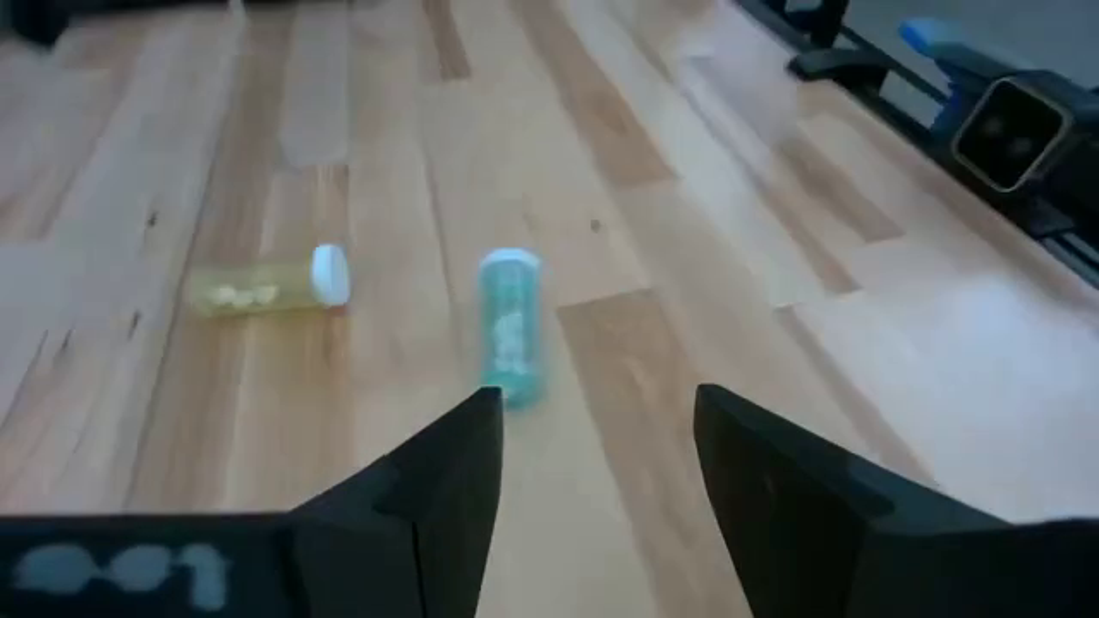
Operator: Starting at the yellowish pill bottle @ (258, 289) and applying the offset to the pale teal bottle @ (509, 275) twice, on which side of the pale teal bottle @ (509, 275) do you land, left or right?
Robot: right
Operator: Suppose the picture is mirrored left-to-right. Is the pale teal bottle @ (509, 275) then to the left or right of the yellowish pill bottle @ (258, 289)?
Robot: left
